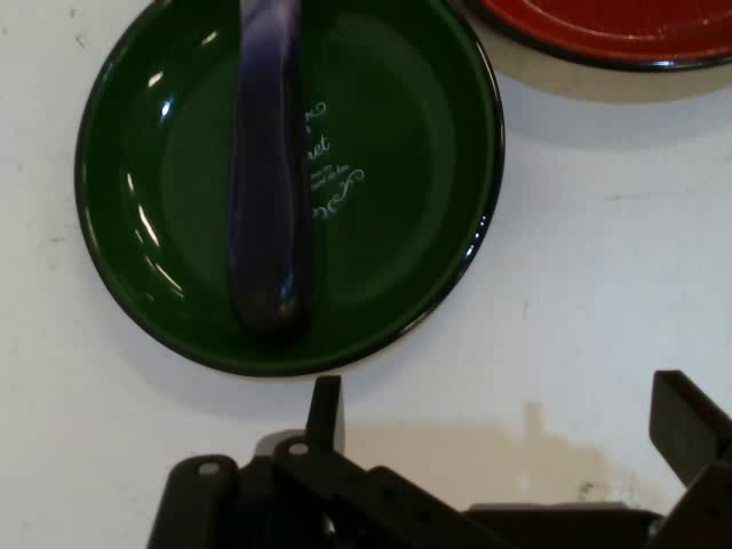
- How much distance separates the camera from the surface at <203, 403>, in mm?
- 368 mm
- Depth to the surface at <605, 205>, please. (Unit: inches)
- 13.5 in
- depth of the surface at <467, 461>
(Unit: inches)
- 13.2 in
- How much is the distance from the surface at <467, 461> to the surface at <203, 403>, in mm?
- 141 mm
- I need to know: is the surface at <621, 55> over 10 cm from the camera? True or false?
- true
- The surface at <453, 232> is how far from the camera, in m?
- 0.335 m
